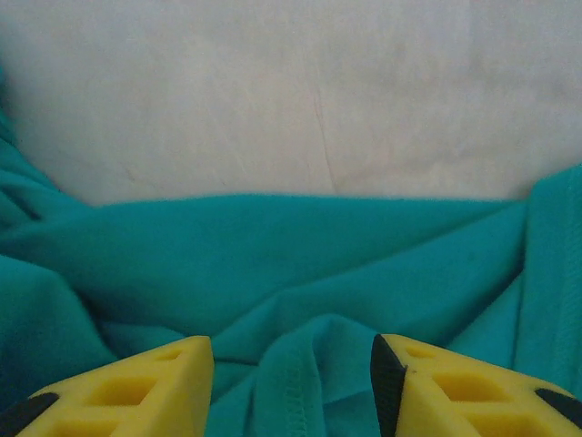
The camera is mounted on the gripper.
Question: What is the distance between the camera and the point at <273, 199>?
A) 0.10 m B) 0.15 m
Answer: B

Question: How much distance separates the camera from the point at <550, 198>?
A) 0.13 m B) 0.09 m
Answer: A

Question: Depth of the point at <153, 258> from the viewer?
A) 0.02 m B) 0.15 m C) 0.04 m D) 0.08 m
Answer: B

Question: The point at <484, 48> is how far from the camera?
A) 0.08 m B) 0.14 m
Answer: B

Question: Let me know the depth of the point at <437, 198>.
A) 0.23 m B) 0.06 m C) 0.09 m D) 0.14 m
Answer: D

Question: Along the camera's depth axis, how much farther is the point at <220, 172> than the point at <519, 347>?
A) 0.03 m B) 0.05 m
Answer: A

